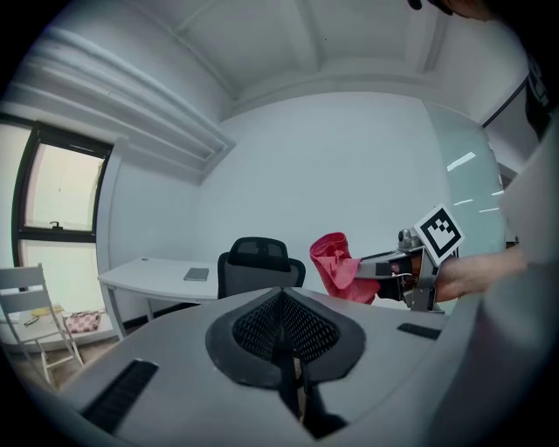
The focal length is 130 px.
Please tell me the depth of the surface at <235, 214> as seen from the camera. Use centimetres. Answer in JSON.
Answer:
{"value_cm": 120.6}
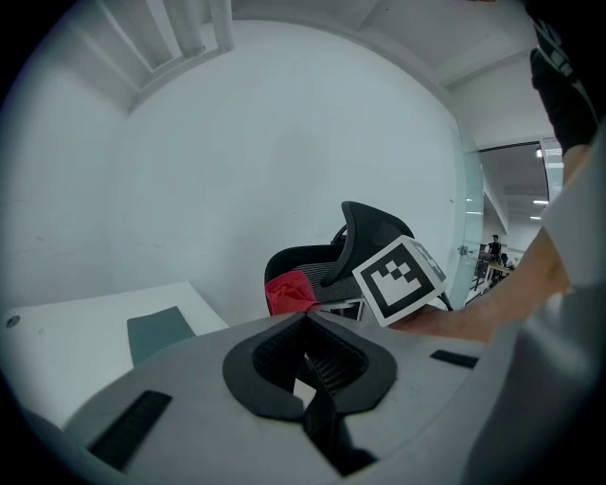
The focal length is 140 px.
Please tell me the depth of the surface at <259, 146> as seen from the camera. Use centimetres. Answer in JSON.
Answer:
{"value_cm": 52.1}
